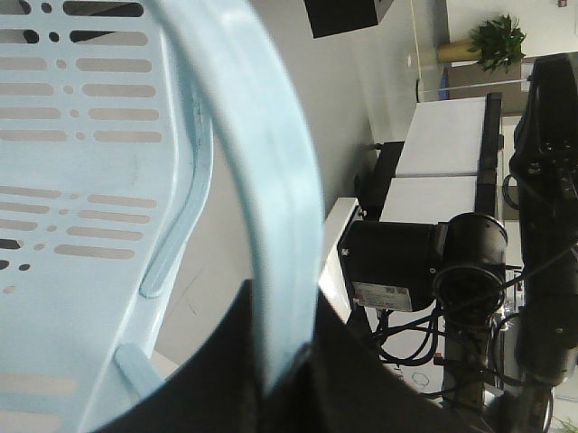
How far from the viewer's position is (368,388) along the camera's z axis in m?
0.069

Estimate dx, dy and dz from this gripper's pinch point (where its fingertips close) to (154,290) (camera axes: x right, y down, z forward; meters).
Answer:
(-0.062, 0.016, 0.104)

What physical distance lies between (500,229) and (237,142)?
1.643 ft

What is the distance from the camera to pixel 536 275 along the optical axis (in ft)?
1.292

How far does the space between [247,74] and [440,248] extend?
437 mm

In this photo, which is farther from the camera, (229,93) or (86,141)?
(86,141)

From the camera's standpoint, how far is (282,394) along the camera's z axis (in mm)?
81

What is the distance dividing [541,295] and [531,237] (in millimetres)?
59

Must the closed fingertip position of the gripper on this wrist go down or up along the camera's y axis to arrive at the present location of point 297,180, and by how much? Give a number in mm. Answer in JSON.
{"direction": "up", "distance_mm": 33}

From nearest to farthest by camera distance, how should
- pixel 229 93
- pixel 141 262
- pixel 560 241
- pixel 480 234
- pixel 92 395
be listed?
pixel 229 93 < pixel 92 395 < pixel 141 262 < pixel 560 241 < pixel 480 234

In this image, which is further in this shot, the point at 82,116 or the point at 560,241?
the point at 560,241

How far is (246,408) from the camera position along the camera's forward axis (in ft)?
0.208

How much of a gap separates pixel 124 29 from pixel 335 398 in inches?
10.32

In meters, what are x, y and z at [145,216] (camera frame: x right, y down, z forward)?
(-0.086, 0.011, 0.290)

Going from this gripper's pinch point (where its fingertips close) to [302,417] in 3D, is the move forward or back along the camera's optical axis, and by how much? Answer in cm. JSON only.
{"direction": "back", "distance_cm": 3.9}

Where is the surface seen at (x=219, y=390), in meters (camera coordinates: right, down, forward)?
(-0.009, 0.029, 0.068)

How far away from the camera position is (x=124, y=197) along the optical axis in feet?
0.973

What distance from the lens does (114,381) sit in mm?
186

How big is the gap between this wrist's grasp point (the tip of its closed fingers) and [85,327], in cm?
13.6

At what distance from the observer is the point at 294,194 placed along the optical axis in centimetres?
8.2

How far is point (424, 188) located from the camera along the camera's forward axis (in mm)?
2239

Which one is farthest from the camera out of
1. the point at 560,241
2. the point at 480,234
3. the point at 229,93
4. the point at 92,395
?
the point at 480,234

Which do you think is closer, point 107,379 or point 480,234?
point 107,379

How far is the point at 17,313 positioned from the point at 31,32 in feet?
0.540

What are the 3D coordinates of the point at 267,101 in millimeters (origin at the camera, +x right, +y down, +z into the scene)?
(-2, -17, 79)

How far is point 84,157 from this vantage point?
30.2 centimetres
